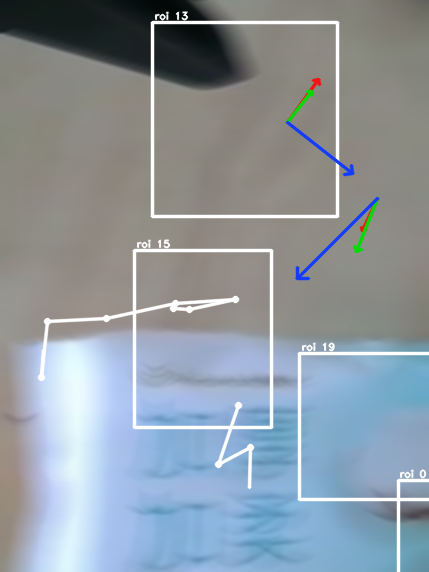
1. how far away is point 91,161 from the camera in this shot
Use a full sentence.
Relative to the camera, point 91,161 sits at a depth of 10.3 inches.
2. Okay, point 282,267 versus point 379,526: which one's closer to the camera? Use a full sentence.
Comparing how far point 282,267 and point 379,526 are from the camera, the nearer is point 379,526.
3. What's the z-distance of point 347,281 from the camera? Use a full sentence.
In this image, the depth of point 347,281 is roughly 11.8 inches.
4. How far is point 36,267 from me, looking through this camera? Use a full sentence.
In camera coordinates, point 36,267 has a depth of 10.1 inches.
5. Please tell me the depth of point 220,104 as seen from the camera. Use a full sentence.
Relative to the camera, point 220,104 sits at a depth of 11.1 inches.
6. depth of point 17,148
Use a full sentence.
Along the camera's viewing axis, point 17,148 is 10.0 inches out.
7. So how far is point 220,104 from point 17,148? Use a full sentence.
The distance from point 220,104 to point 17,148 is 3.3 inches.
